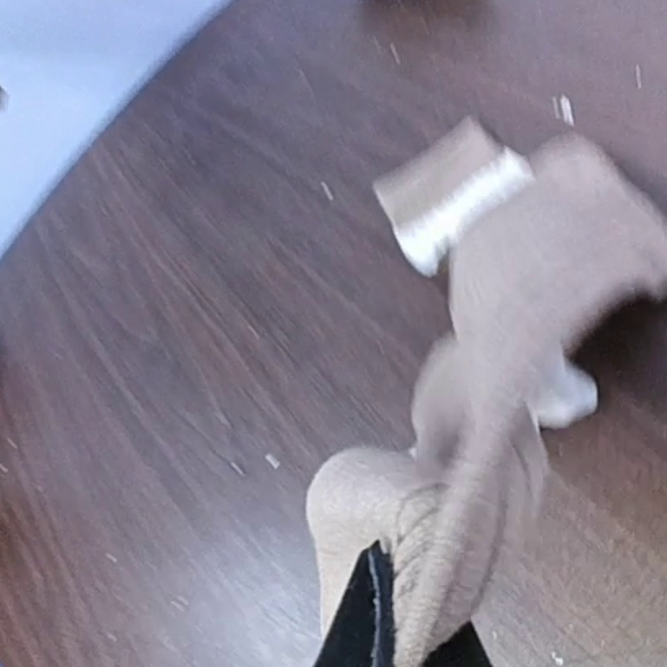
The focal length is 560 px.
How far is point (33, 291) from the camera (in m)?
0.39
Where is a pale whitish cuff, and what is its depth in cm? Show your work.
Pixel: (427, 237)
Edges: (406, 257), (531, 168)
Size in pixels = √((531 - 406)² + (257 - 168)²) = 153 px
True size ≈ 7.8 cm
Depth = focal length × true size / size in pixels = 560 × 7.8 / 153 = 28.5 cm
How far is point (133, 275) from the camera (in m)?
0.35
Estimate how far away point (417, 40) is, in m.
0.35
